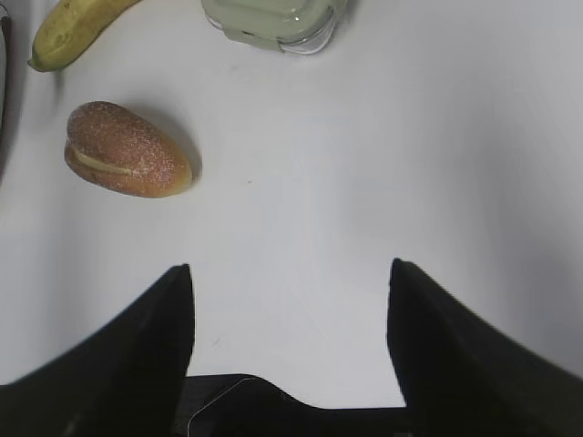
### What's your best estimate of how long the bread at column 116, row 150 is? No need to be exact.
10 cm.

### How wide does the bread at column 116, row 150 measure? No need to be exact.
6 cm.

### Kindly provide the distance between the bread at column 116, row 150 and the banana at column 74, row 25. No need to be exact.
16 cm.

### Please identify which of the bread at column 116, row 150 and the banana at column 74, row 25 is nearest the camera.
The bread.

